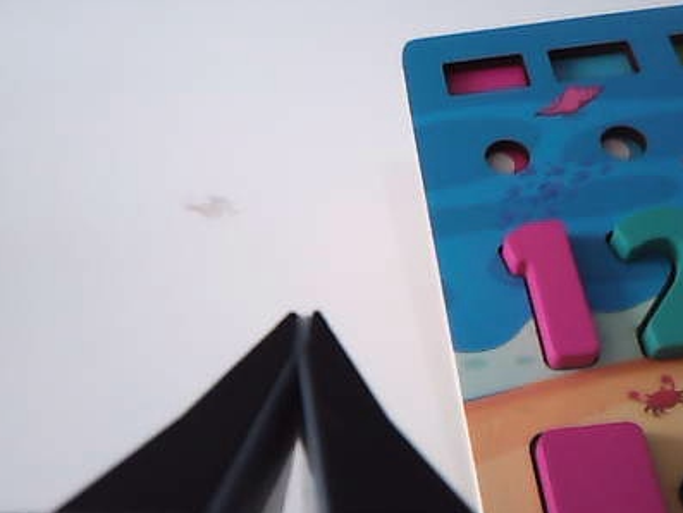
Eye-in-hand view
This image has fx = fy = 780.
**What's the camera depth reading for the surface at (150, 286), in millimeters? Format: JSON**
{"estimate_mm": 256}

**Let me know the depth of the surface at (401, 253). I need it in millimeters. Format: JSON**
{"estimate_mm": 257}

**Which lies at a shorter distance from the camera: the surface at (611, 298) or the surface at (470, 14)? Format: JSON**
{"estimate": "surface at (611, 298)"}

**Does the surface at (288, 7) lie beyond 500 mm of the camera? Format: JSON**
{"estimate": false}

